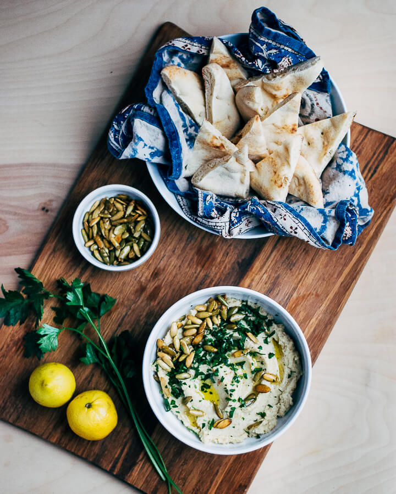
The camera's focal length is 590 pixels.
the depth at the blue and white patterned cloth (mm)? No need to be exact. approximately 565 mm
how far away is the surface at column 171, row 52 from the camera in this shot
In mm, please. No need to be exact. approximately 575 mm
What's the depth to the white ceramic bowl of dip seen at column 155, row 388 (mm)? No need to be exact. approximately 584 mm
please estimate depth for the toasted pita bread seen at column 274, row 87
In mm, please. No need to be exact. approximately 562 mm
